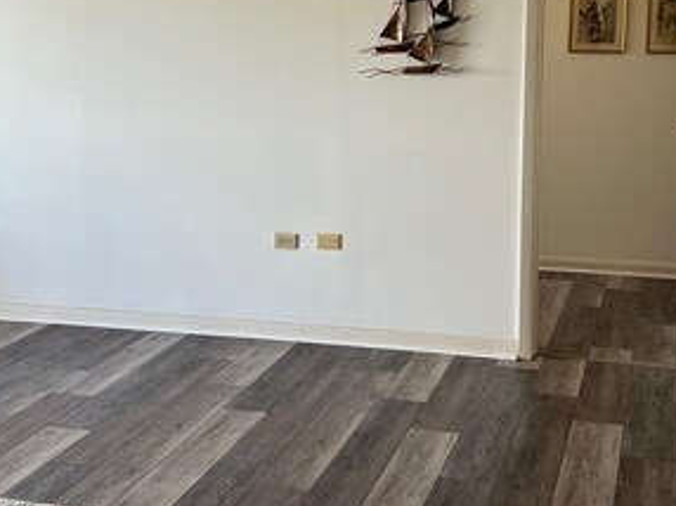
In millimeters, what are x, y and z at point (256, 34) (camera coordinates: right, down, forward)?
(-374, -1002, 4625)

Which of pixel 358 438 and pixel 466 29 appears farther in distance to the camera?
pixel 466 29

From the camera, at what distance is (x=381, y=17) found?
14.7 feet

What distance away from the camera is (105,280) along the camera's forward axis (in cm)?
505

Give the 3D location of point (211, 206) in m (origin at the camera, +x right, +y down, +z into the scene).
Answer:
(-0.60, -0.22, 4.83)

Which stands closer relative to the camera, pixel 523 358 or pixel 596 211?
pixel 523 358

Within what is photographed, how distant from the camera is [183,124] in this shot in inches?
189

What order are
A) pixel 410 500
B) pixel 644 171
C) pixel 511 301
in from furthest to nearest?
1. pixel 644 171
2. pixel 511 301
3. pixel 410 500

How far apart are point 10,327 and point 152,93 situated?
4.54ft

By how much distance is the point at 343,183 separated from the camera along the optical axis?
4.65m

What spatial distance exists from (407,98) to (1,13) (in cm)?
207

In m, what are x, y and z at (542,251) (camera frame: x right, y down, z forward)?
(1.29, -0.01, 6.57)

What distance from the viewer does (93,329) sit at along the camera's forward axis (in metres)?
5.03

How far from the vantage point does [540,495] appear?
10.5ft

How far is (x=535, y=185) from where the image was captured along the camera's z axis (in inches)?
175

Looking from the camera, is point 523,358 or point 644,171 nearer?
point 523,358

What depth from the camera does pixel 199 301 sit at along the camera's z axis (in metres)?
4.94

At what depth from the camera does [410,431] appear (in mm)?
3700

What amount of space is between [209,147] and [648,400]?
2.22m

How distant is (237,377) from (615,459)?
1.58m

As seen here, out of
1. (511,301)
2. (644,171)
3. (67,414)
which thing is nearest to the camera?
(67,414)

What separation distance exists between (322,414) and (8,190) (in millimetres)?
2225

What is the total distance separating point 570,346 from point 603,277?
161cm
